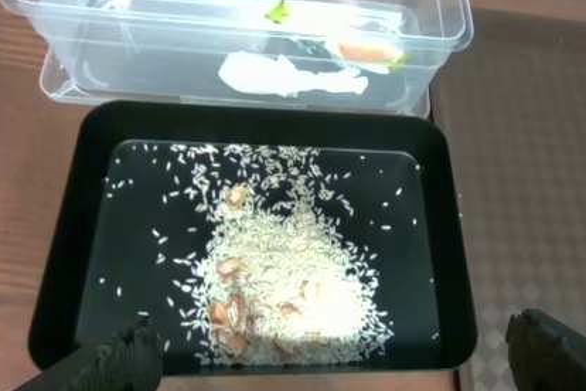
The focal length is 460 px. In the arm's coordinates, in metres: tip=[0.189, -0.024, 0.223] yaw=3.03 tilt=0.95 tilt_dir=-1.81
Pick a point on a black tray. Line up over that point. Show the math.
Black tray: at (65, 274)
Spot straight below the gripper: (268, 389)
Error right in the picture: about -0.134 m
Error up in the picture: about 0.063 m
Picture right, in the arm's axes = (cos(yaw), sin(yaw)) = (cos(3.03), sin(3.03)) = (-0.994, 0.111)
Picture up, in the arm's axes = (-sin(yaw), cos(yaw)) = (-0.111, -0.994)
Move = error right * picture right + error up * picture up = -0.134 * (-0.994, 0.111) + 0.063 * (-0.111, -0.994) = (0.126, -0.077) m
New position = tip + move = (0.189, -0.024) + (0.126, -0.077) = (0.315, -0.101) m
Distance to move = sqrt(0.126^2 + (-0.077)^2) = 0.148 m
Already lined up (within 0.02 m)? 0.148 >= 0.02, so no
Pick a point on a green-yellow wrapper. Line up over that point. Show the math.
Green-yellow wrapper: at (363, 48)
Spot straight below the gripper: (268, 389)
Error right in the picture: about 0.048 m
Error up in the picture: about 0.215 m
Picture right, in the arm's axes = (cos(yaw), sin(yaw)) = (cos(3.03), sin(3.03)) = (-0.994, 0.111)
Picture up, in the arm's axes = (-sin(yaw), cos(yaw)) = (-0.111, -0.994)
Move = error right * picture right + error up * picture up = 0.048 * (-0.994, 0.111) + 0.215 * (-0.111, -0.994) = (-0.072, -0.208) m
New position = tip + move = (0.189, -0.024) + (-0.072, -0.208) = (0.117, -0.232) m
Distance to move = sqrt((-0.072)^2 + (-0.208)^2) = 0.220 m
Already lined up (within 0.02 m)? 0.220 >= 0.02, so no
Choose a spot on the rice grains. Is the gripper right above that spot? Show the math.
Rice grains: at (286, 288)
Spot straight below the gripper: (268, 389)
Error right in the picture: about 0.009 m
Error up in the picture: about 0.064 m
Picture right, in the arm's axes = (cos(yaw), sin(yaw)) = (cos(3.03), sin(3.03)) = (-0.994, 0.111)
Picture up, in the arm's axes = (-sin(yaw), cos(yaw)) = (-0.111, -0.994)
Move = error right * picture right + error up * picture up = 0.009 * (-0.994, 0.111) + 0.064 * (-0.111, -0.994) = (-0.016, -0.063) m
New position = tip + move = (0.189, -0.024) + (-0.016, -0.063) = (0.173, -0.087) m
Distance to move = sqrt((-0.016)^2 + (-0.063)^2) = 0.065 m
Lined up (within 0.02 m)? 0.065 >= 0.02, so no
